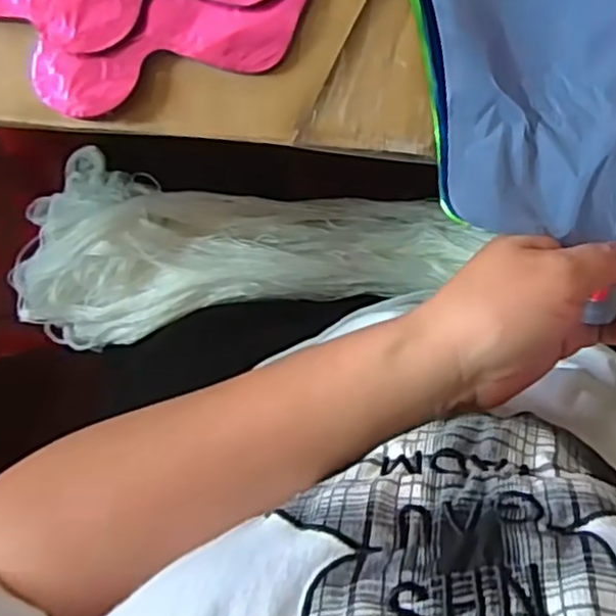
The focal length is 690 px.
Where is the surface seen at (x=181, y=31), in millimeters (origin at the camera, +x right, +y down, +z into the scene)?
(-54, -125, 313)

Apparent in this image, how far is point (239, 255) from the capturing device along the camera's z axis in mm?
508

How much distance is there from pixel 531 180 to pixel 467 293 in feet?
0.200

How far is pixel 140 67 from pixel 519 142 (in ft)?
0.567

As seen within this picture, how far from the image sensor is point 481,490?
0.789 ft

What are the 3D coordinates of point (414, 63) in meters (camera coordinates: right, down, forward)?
(0.050, -0.116, 0.310)

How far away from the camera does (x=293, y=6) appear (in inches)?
12.13

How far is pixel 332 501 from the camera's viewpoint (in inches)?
9.77

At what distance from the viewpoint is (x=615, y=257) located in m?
0.282

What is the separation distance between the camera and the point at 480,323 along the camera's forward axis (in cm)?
28.0

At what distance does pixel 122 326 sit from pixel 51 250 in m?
0.068

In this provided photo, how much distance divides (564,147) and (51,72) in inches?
9.01

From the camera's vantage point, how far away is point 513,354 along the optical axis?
0.932ft

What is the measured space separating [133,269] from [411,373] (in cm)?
28.5

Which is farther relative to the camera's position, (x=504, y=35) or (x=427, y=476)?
(x=504, y=35)

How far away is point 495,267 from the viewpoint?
28.7 centimetres

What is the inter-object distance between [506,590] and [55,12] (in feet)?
0.941

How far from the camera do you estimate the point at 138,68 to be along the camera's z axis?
0.319 meters

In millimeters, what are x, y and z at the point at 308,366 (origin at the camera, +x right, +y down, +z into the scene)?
(4, 21, 299)
